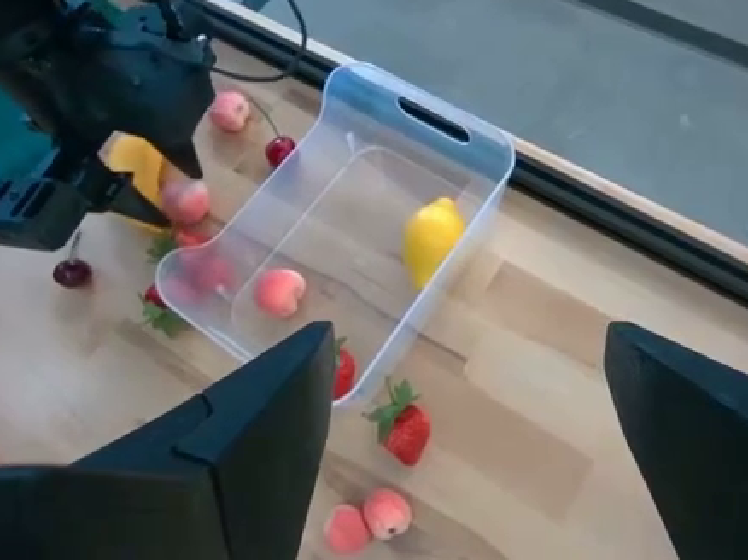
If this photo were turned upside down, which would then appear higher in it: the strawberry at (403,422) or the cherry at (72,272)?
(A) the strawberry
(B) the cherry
A
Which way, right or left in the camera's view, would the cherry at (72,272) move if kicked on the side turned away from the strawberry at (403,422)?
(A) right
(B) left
A
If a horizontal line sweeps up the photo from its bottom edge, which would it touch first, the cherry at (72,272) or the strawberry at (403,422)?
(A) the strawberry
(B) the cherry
A
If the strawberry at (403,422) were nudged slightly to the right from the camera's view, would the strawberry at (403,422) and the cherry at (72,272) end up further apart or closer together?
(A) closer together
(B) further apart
B
